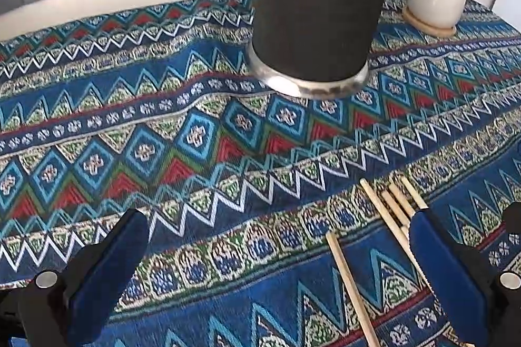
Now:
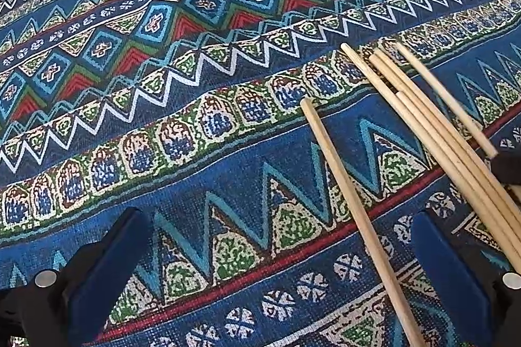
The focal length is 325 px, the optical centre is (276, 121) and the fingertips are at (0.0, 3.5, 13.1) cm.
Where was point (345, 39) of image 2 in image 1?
[363, 173]
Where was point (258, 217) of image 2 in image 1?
[294, 324]
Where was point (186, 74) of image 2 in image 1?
[231, 198]
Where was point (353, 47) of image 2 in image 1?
[369, 182]
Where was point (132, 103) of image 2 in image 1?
[181, 217]
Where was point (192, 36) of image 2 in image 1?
[235, 160]
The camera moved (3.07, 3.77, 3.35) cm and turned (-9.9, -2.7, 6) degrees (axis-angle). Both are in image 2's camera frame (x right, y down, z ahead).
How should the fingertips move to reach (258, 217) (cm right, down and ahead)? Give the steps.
Same point in image 1: (294, 324)
Lens distortion: too large to triangulate
Depth ≈ 11.8 cm
Right of the camera = (x − centre x) × depth ÷ focal length = (258 − 276) × 11.8 ÷ 325 = -0.7 cm
Down from the camera = (y − centre y) × depth ÷ focal length = (217 − 121) × 11.8 ÷ 325 = 3.5 cm
Offset = (right, down, depth) − fingertips = (-0.7, 3.5, 11.8) − (0.0, 3.5, 13.1) = (-0.7, 0.0, -1.3) cm
Between the fingers? yes
